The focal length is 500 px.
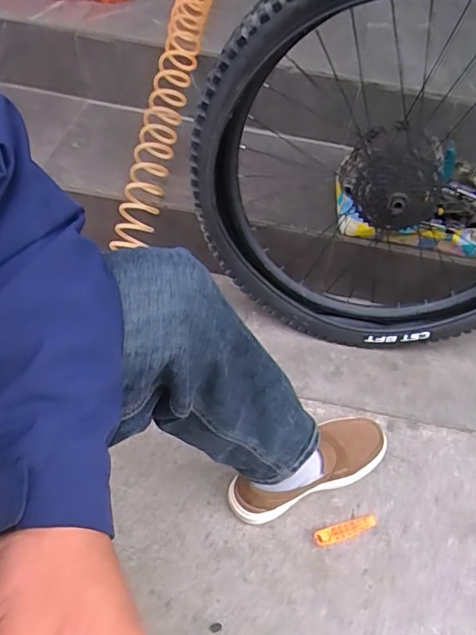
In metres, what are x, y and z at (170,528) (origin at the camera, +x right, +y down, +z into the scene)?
(-0.104, 0.327, 0.750)

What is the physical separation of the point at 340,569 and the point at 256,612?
141 mm

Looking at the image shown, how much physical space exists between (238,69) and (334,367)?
0.52m

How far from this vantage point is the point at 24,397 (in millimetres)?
277

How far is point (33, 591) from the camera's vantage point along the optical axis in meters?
0.22

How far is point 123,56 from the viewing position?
1.10 m

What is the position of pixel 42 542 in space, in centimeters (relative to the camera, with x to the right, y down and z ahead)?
(-9.2, 10.8, 23.3)

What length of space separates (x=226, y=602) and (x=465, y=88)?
96.4 centimetres

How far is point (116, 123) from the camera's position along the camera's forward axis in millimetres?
1132

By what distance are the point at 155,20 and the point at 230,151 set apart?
484 mm

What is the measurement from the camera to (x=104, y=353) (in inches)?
12.47

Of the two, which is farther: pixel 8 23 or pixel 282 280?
pixel 8 23

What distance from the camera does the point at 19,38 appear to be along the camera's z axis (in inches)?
45.89

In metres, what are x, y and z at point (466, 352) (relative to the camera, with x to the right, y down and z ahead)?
(0.450, 0.073, 0.971)

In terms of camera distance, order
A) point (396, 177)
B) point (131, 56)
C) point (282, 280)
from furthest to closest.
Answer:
point (131, 56) → point (282, 280) → point (396, 177)

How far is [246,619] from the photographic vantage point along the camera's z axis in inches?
26.40

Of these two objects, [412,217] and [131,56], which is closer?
[412,217]

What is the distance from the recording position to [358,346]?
96.4cm

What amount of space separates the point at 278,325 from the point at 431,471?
38.3 cm

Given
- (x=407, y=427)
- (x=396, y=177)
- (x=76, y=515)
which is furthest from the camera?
(x=407, y=427)

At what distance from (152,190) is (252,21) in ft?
1.27

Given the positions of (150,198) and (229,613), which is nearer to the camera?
(229,613)

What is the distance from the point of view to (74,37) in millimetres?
1129
